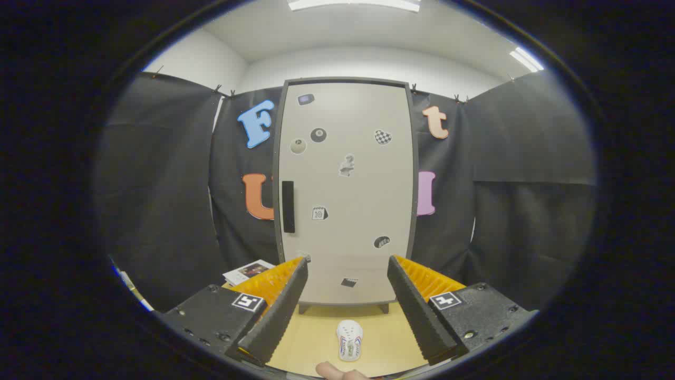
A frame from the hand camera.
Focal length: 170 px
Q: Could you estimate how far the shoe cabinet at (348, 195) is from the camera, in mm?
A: 442 millimeters.
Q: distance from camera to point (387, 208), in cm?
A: 44.5 centimeters.
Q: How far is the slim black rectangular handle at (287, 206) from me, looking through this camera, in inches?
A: 16.9 inches.
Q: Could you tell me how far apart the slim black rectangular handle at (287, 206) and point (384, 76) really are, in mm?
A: 1542 millimeters.
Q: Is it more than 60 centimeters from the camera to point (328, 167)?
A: No.
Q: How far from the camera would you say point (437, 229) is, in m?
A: 1.043 meters.
